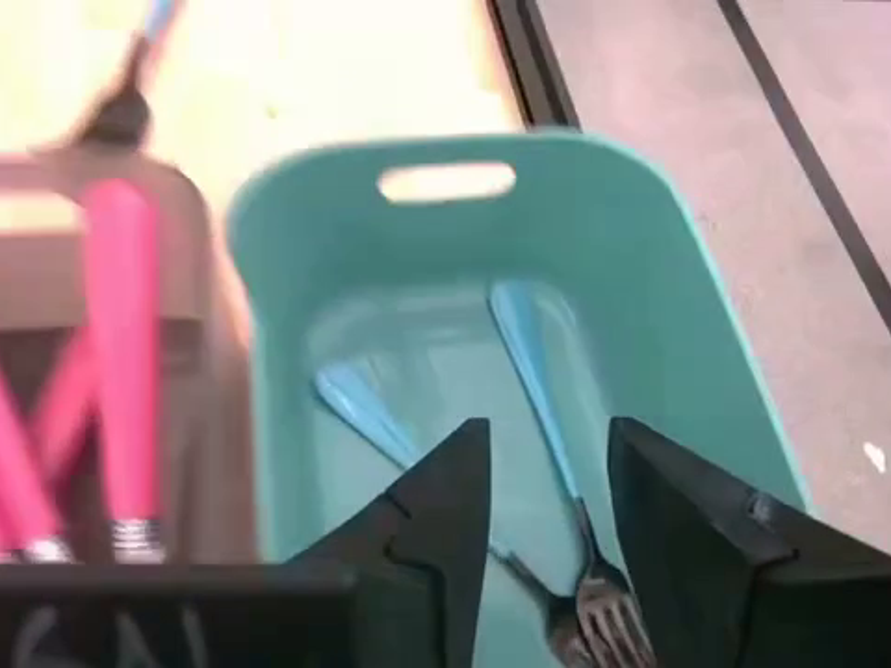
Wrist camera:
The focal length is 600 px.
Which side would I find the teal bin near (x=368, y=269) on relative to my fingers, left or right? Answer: Left.
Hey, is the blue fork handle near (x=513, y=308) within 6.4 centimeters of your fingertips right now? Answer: No.
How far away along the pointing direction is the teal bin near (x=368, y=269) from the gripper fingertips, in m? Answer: ~0.124 meters.
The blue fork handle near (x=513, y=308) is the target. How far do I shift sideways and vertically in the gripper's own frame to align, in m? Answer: Left: 0.001 meters, down: 0.021 meters.
